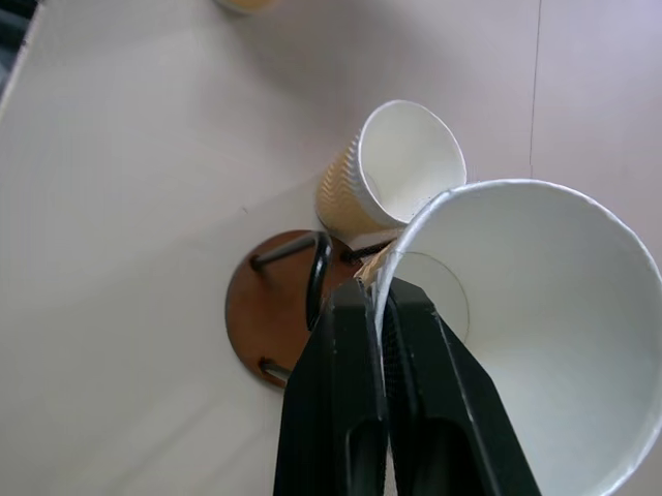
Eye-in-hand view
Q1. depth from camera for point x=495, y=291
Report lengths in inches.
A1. I'd estimate 5.4 in.

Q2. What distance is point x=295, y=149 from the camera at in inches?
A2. Maybe 11.8 in.

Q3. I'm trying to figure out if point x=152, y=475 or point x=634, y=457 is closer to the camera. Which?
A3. Going with point x=634, y=457.

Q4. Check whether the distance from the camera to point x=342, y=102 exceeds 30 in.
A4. no

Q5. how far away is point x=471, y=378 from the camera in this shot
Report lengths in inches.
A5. It's roughly 2.5 in from the lens.

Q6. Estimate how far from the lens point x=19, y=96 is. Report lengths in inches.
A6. Point x=19, y=96 sits about 9.3 in away.

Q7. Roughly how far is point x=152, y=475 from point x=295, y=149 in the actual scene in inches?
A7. Just about 9.1 in.

